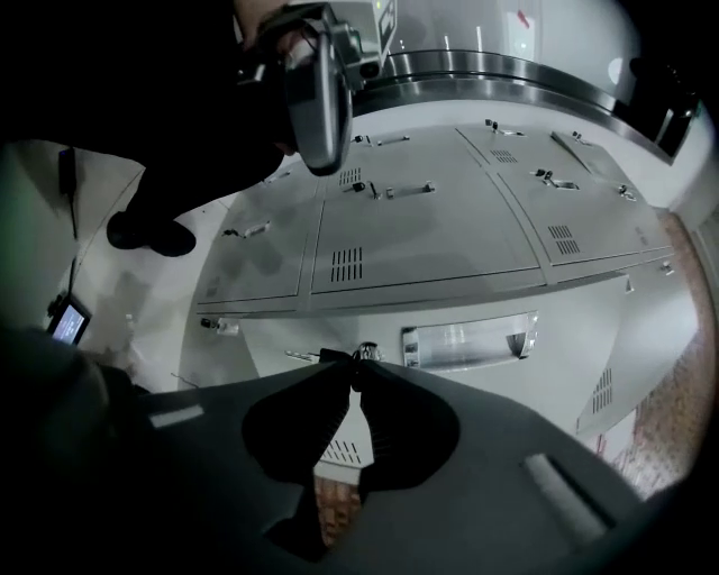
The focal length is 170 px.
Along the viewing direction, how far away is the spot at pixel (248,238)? about 44.9 cm
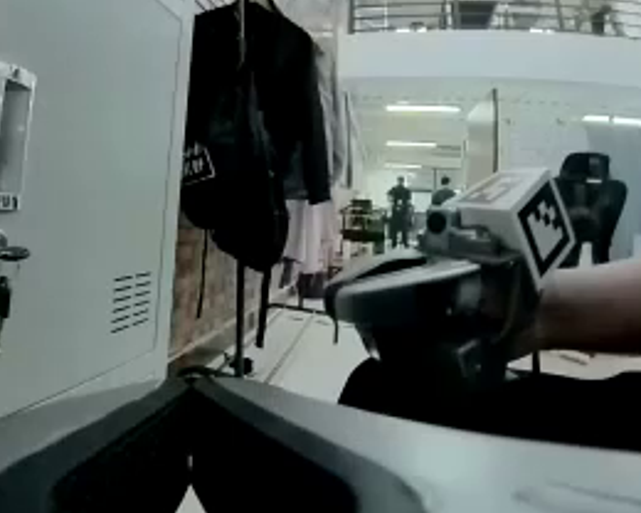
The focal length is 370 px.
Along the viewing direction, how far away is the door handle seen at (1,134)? about 18.2 cm
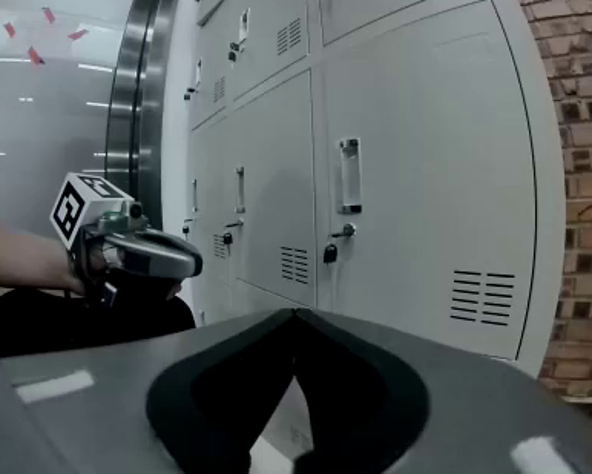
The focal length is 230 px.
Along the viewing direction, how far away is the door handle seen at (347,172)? about 32.3 cm
